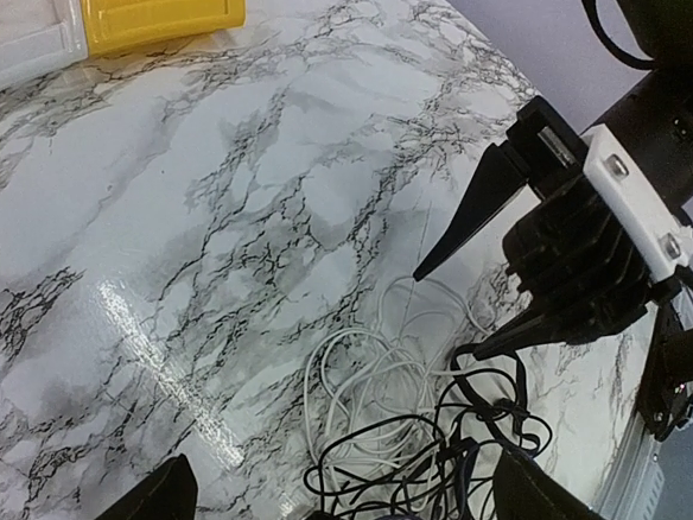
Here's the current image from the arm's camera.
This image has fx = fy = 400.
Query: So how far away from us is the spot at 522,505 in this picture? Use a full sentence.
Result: The spot at 522,505 is at a depth of 73 mm.
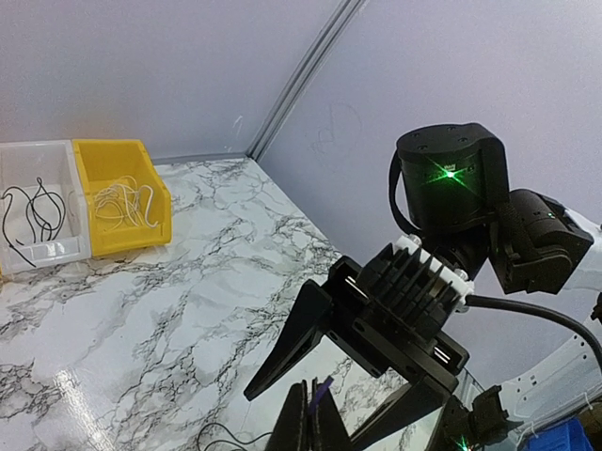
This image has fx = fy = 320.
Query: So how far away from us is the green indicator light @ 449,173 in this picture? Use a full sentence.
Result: The green indicator light @ 449,173 is at a depth of 175 mm.
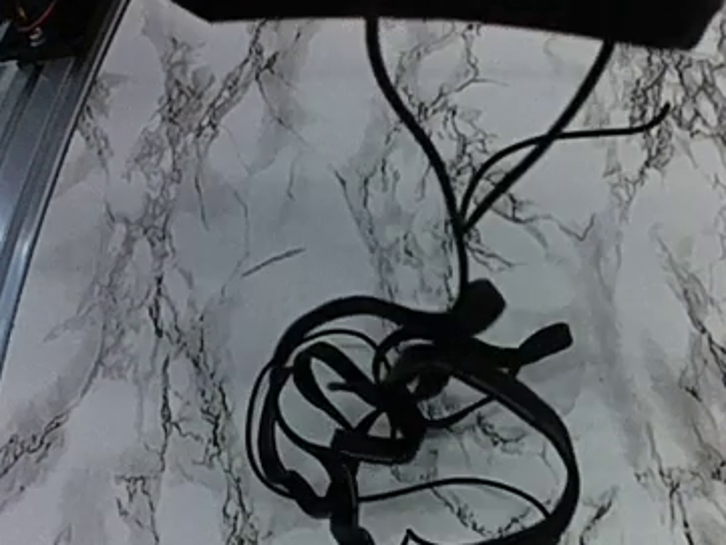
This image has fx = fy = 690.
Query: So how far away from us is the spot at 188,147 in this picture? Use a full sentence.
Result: The spot at 188,147 is at a depth of 338 mm.
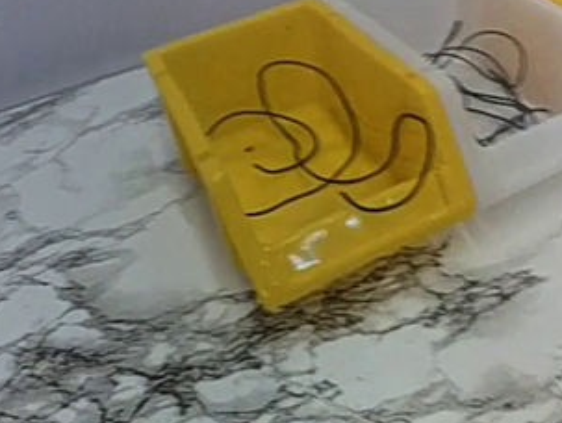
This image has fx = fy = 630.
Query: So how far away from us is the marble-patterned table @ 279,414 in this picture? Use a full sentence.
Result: The marble-patterned table @ 279,414 is at a depth of 274 mm.
